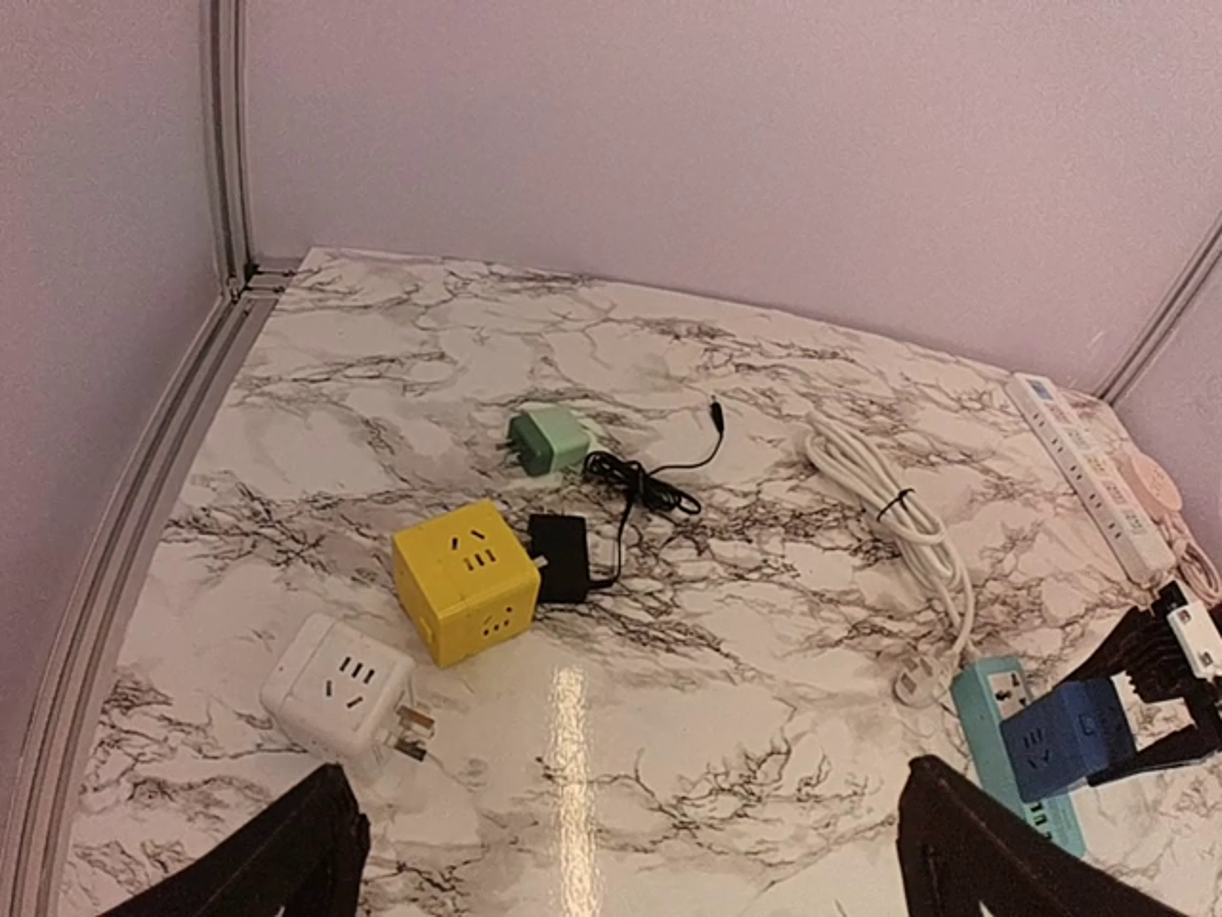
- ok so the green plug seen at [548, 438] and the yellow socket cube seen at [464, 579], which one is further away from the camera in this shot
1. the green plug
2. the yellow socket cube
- 1
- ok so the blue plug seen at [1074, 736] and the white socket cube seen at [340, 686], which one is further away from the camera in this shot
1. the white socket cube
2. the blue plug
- 2
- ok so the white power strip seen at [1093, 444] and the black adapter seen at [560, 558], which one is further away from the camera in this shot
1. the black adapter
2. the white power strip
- 2
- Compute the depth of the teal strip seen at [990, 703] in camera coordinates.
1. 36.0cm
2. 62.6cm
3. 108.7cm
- 1
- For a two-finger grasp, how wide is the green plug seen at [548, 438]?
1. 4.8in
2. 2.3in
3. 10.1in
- 2
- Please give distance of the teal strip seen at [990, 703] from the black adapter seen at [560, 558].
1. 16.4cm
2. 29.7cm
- 2
